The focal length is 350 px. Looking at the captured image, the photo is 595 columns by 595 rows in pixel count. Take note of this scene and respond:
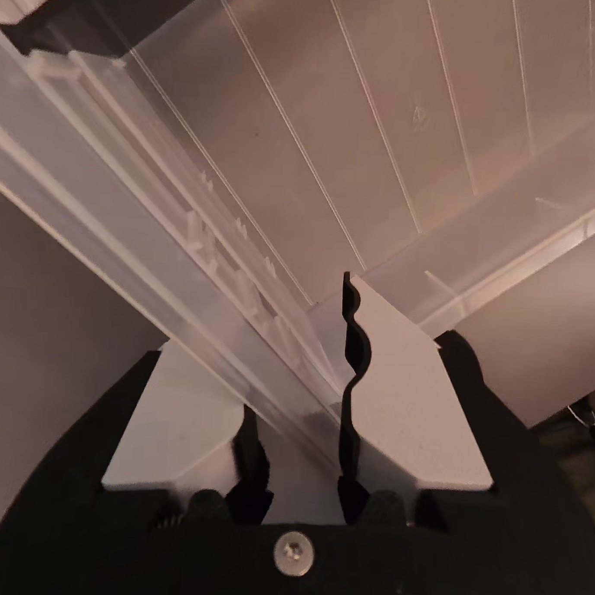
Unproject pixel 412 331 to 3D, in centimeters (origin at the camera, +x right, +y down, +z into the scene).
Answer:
(3.3, 1.0, 9.9)

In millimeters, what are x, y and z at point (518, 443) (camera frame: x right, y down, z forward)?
(44, 29, 67)

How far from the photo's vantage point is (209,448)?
6.8 cm

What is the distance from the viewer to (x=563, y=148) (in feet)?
0.59

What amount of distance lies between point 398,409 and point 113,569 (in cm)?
5.7

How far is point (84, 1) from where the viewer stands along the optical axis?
72mm

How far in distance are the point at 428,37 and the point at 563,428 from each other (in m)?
0.44

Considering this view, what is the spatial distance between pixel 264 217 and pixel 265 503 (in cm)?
22.6

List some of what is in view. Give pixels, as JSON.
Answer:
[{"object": "clear bin", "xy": [176, 254]}]

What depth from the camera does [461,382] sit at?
82mm

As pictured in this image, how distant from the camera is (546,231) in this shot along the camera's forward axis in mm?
158

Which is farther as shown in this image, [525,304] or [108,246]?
[525,304]

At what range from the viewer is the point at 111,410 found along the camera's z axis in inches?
3.04

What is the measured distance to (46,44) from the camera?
68 mm

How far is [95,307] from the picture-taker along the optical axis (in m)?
0.16

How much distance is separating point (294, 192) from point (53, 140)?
11.2 cm

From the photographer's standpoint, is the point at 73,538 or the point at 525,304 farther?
the point at 525,304
